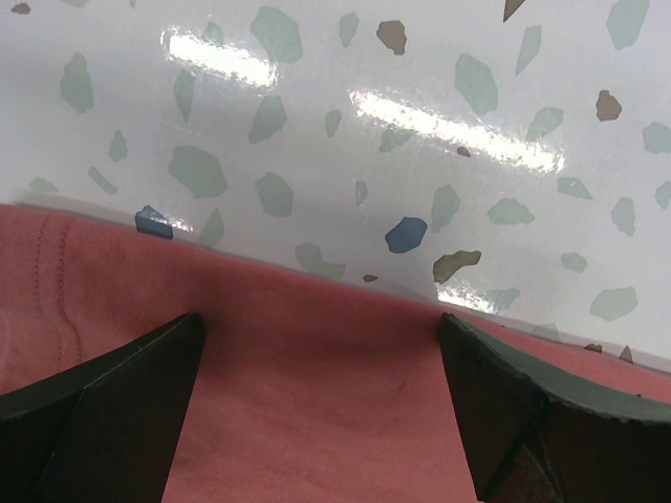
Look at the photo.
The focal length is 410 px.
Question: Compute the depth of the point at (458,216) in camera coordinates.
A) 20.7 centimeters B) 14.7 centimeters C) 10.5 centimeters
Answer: B) 14.7 centimeters

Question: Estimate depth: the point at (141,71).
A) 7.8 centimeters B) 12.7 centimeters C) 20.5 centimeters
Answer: B) 12.7 centimeters

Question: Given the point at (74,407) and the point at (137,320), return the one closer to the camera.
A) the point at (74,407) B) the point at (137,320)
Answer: A) the point at (74,407)

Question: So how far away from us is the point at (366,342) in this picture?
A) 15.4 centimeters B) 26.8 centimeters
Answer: A) 15.4 centimeters

